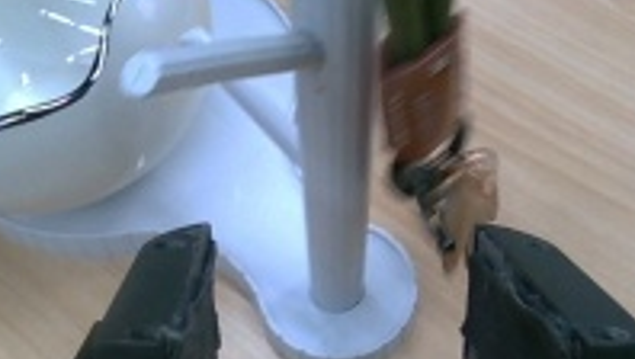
<question>Say whether the tall post at x=328, y=65 is located less than 10 in from the camera that shot this.</question>
<answer>yes</answer>
<question>Less than 20 in between the lens and pixel x=335, y=184?</question>
<answer>yes</answer>
<question>Report the depth value at pixel x=75, y=81. I need it in inches. Leave out the unit.</question>
<answer>11.5</answer>
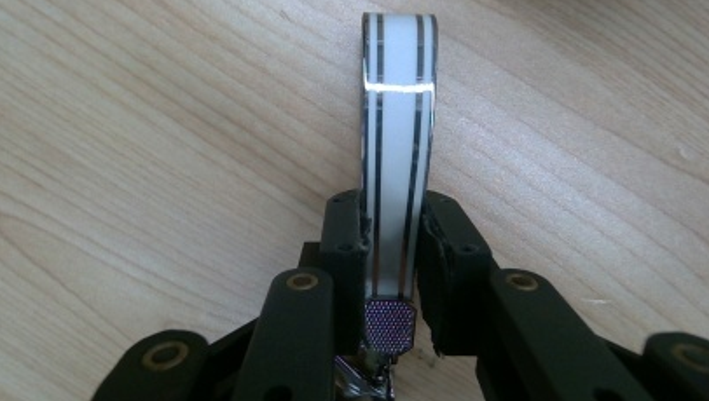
<question>Say whether pixel x=11, y=145 is located less than 2 in from the camera that shot this.</question>
<answer>no</answer>
<question>Less than 7 in between the lens and the striped strap at x=395, y=124?</question>
<answer>yes</answer>
<question>Report the depth value at pixel x=210, y=217. I need it in inches. Leave out the unit.</question>
<answer>4.3</answer>
